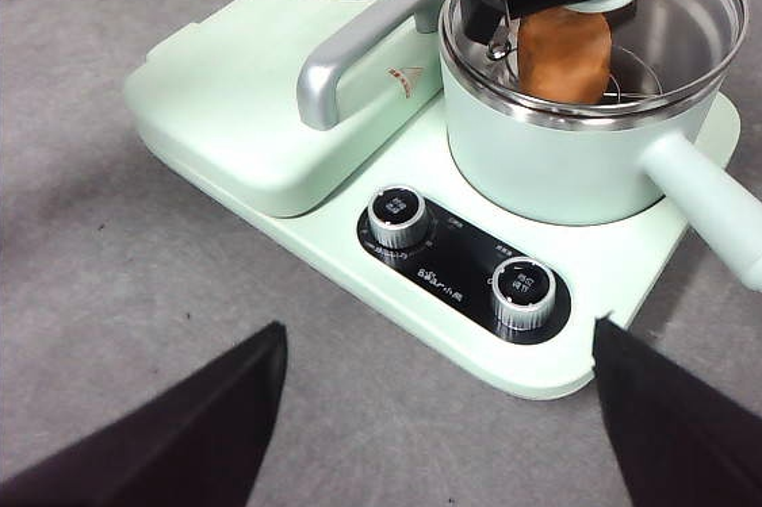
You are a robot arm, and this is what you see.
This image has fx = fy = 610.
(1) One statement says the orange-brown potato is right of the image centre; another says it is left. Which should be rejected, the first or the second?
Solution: the second
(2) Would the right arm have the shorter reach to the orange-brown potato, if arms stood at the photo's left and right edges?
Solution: yes
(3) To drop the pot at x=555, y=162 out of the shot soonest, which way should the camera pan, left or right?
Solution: left
